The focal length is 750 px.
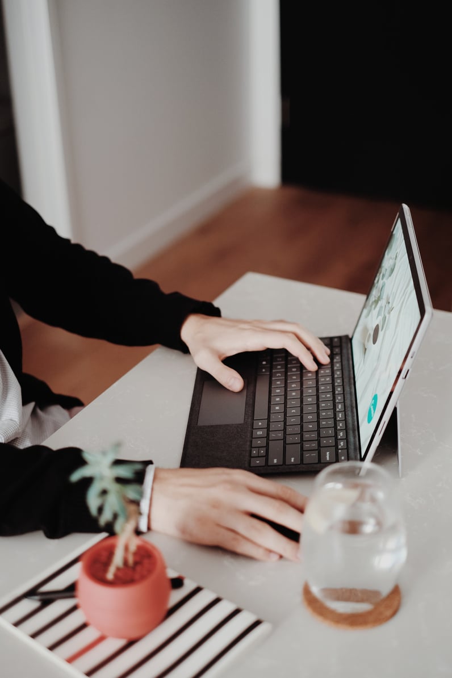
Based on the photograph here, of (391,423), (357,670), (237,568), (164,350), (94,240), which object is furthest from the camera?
(94,240)

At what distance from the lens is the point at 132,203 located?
2969mm

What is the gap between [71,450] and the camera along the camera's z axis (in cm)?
78

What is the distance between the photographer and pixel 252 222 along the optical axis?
3416mm

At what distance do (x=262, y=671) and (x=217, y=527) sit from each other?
0.16 m

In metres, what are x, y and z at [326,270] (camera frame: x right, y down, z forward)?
(0.40, -0.27, 2.95)

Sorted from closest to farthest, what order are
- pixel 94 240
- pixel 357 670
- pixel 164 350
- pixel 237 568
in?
pixel 357 670
pixel 237 568
pixel 164 350
pixel 94 240

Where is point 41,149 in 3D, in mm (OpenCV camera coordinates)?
(-621, -640, 2516)

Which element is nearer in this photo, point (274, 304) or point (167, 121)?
point (274, 304)

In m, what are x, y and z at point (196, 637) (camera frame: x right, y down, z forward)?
(-0.02, 0.24, 0.61)

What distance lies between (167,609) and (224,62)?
3.09 metres

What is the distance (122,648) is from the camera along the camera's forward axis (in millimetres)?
604

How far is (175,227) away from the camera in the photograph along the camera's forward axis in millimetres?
3271

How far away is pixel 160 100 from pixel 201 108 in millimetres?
330

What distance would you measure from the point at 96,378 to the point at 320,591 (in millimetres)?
1778

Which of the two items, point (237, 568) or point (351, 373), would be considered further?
point (351, 373)

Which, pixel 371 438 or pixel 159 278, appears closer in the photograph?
pixel 371 438

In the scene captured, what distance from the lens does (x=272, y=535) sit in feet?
2.32

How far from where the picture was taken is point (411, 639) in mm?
620

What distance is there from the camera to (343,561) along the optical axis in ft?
1.97

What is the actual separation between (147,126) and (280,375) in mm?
2175

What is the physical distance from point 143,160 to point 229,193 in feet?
2.47

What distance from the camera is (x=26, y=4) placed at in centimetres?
231
